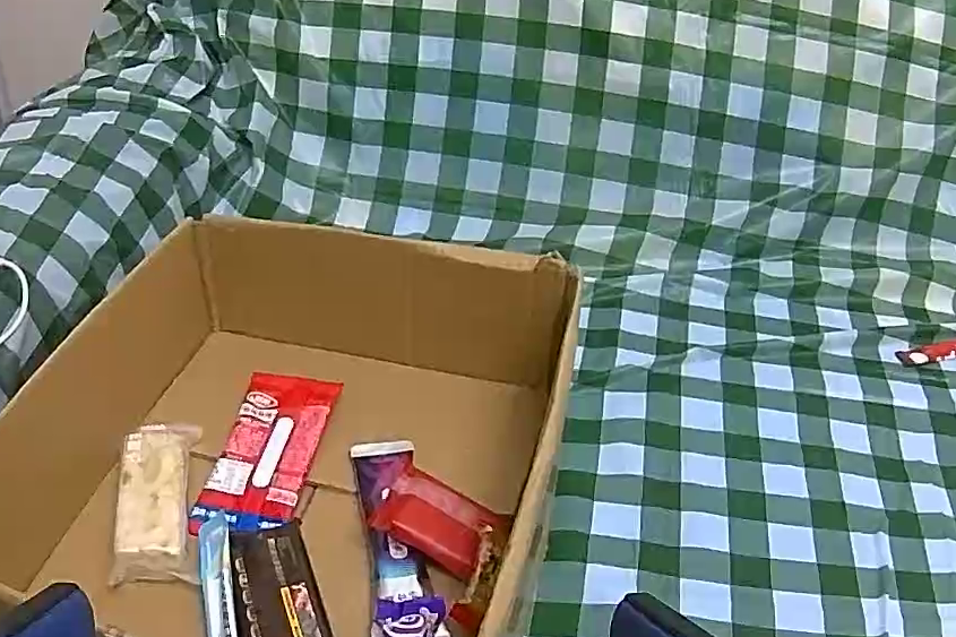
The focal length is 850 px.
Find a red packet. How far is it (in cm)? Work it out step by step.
Pixel: (257, 480)
Endpoints: (226, 443), (307, 473)
Size in the image = sqrt((307 - 226)^2 + (473 - 443)^2) = 86 px
True size ≈ 5.6 cm
Depth = focal length * true size / size in the image = 850 * 5.6 / 86 = 55.3 cm
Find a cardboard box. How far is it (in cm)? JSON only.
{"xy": [446, 347], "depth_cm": 58.2}
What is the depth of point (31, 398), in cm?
44.6
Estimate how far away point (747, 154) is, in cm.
69.6
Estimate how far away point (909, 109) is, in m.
0.632
